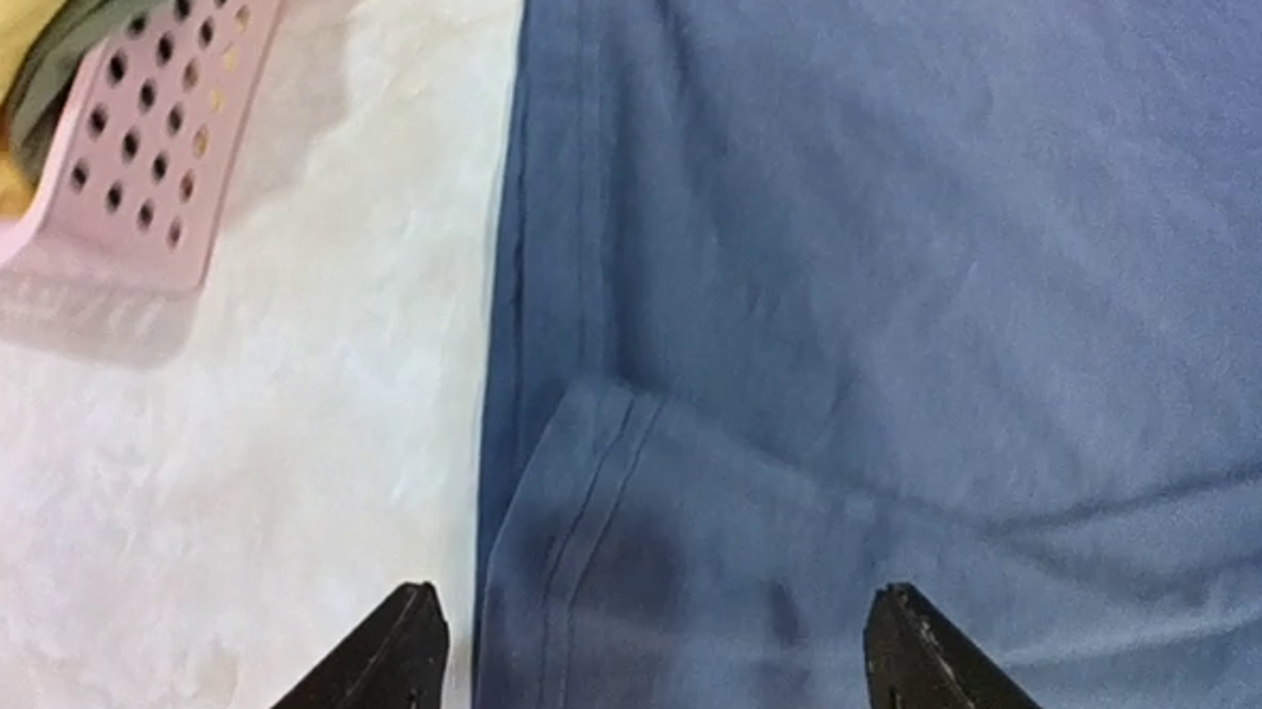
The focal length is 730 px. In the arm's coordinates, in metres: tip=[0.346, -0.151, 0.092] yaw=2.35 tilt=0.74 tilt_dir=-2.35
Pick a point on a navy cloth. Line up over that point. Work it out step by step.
Navy cloth: pixel (921, 246)
Spot straight below the gripper: (657, 559)
Offset right in the image: about 0.077 m
Offset up in the image: about 0.085 m
Image right, in the arm's axes = (cos(yaw), sin(yaw)) = (cos(2.35), sin(2.35)) = (-0.703, 0.711)
Image up, in the arm's axes = (-sin(yaw), cos(yaw)) = (-0.711, -0.703)
Move = offset right * image right + offset up * image up = 0.077 * (-0.703, 0.711) + 0.085 * (-0.711, -0.703) = (-0.115, -0.005) m
New position = tip + move = (0.346, -0.151) + (-0.115, -0.005) = (0.231, -0.156) m
Distance to move = sqrt((-0.115)^2 + (-0.005)^2) = 0.115 m
Lined up to begin with (within 0.02 m)? 0.115 >= 0.02, so no
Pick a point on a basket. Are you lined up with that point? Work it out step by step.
Basket: pixel (124, 214)
Spot straight below the gripper: (657, 559)
Offset right in the image: about -0.142 m
Offset up in the image: about 0.080 m
Image right, in the arm's axes = (cos(yaw), sin(yaw)) = (cos(2.35), sin(2.35)) = (-0.703, 0.711)
Image up, in the arm's axes = (-sin(yaw), cos(yaw)) = (-0.711, -0.703)
Move = offset right * image right + offset up * image up = -0.142 * (-0.703, 0.711) + 0.080 * (-0.711, -0.703) = (0.043, -0.157) m
New position = tip + move = (0.346, -0.151) + (0.043, -0.157) = (0.389, -0.308) m
Distance to move = sqrt(0.043^2 + (-0.157)^2) = 0.163 m
Lined up (within 0.02 m)? 0.163 >= 0.02, so no
